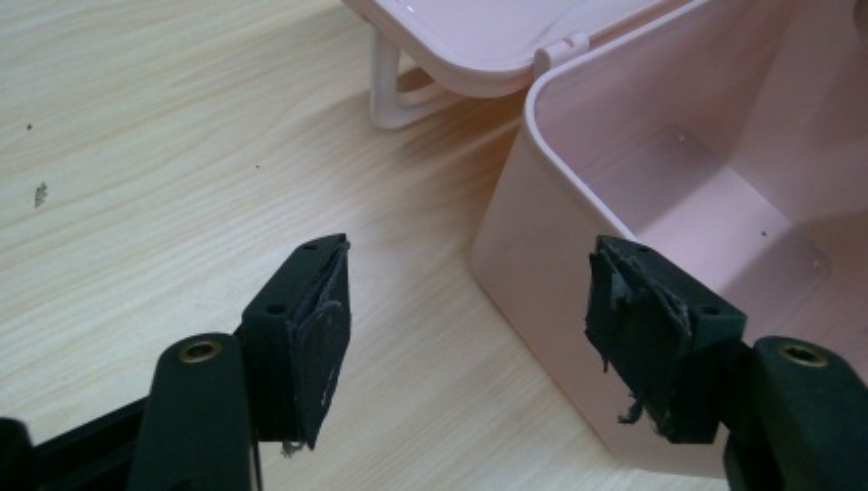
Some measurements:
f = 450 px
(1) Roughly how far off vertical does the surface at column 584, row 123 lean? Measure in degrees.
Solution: about 1 degree
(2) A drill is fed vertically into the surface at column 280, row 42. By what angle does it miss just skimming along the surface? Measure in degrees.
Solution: about 90 degrees
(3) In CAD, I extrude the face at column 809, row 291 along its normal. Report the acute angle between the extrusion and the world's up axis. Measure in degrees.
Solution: about 1 degree
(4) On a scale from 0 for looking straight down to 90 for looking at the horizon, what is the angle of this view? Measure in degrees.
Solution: about 26 degrees
